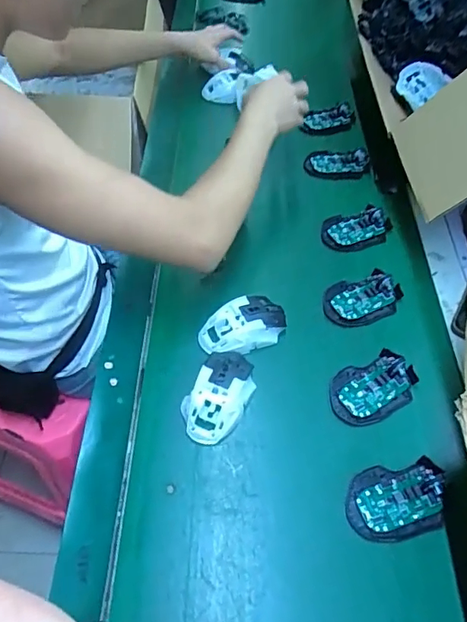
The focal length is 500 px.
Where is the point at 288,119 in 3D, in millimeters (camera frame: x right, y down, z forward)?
(78, -271, 702)

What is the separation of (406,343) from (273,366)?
183mm

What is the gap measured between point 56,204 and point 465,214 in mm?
640

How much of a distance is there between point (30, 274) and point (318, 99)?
0.71 meters

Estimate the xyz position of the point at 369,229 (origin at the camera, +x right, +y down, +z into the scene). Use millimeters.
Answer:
(212, -128, 775)

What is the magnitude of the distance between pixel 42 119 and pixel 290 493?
0.45 m

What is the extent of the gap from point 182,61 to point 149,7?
0.862 ft

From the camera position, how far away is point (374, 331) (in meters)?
0.67

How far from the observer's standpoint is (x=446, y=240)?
2.539 ft

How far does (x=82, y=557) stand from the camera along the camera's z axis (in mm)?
479

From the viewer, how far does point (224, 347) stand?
61.4 cm

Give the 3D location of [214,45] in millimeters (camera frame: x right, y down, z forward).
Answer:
(-38, -544, 1014)

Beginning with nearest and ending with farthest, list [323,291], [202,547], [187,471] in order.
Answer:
[202,547] → [187,471] → [323,291]

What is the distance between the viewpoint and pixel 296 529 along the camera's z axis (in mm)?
502

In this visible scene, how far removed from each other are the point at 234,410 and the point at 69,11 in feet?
1.56

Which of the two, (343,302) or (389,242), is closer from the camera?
(343,302)

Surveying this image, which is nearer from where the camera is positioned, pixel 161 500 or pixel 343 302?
pixel 161 500

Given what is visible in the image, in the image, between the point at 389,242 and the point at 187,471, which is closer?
the point at 187,471

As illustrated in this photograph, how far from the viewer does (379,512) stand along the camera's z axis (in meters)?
0.51

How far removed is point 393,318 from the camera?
679 mm

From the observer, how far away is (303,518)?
1.671ft

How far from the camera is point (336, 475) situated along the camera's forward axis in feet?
1.77

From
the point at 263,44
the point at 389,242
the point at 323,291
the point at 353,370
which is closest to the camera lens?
the point at 353,370
